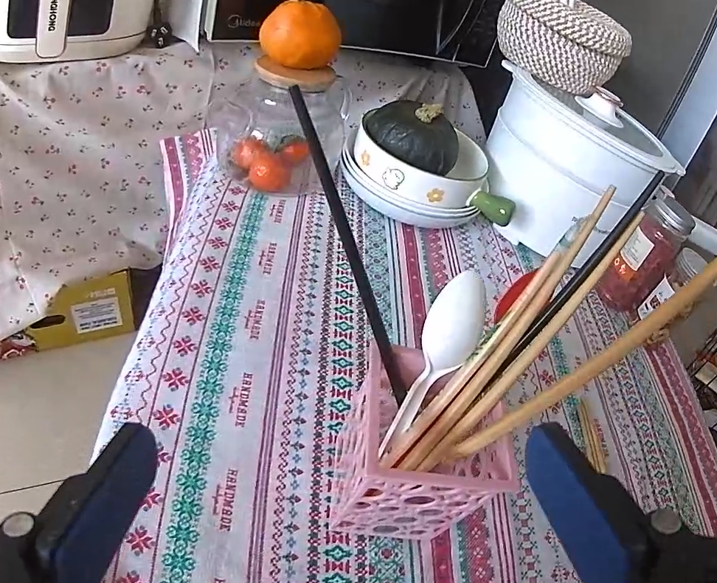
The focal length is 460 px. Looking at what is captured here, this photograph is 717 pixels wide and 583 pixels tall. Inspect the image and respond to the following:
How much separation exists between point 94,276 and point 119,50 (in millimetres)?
289

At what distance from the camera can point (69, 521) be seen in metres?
0.065

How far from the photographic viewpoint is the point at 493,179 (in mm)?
500

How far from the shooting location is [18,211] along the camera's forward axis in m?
0.457

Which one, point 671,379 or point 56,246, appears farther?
point 56,246

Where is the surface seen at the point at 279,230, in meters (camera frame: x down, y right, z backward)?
(-0.056, -0.072, -0.412)

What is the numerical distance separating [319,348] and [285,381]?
40mm

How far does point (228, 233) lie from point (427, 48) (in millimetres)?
416

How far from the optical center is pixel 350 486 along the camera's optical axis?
0.212 metres

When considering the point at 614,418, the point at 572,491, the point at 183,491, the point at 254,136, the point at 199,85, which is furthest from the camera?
the point at 199,85

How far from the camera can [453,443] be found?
22.4cm

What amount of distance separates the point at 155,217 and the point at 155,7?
0.296m

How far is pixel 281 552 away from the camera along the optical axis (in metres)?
0.224

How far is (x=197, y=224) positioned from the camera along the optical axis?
0.390 meters

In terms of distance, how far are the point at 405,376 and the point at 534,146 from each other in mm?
325

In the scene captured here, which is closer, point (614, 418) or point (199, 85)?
point (614, 418)

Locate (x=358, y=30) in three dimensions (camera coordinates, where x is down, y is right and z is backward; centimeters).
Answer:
(-33.4, 0.3, -51.3)

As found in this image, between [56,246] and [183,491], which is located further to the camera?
[56,246]

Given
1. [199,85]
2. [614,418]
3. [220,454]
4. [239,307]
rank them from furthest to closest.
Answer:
[199,85]
[614,418]
[239,307]
[220,454]

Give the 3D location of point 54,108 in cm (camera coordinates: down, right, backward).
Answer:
(-21.4, -34.7, -40.6)

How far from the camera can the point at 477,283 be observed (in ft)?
0.723

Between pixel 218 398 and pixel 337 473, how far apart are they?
0.091 meters

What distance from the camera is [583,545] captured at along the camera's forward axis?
0.247 ft
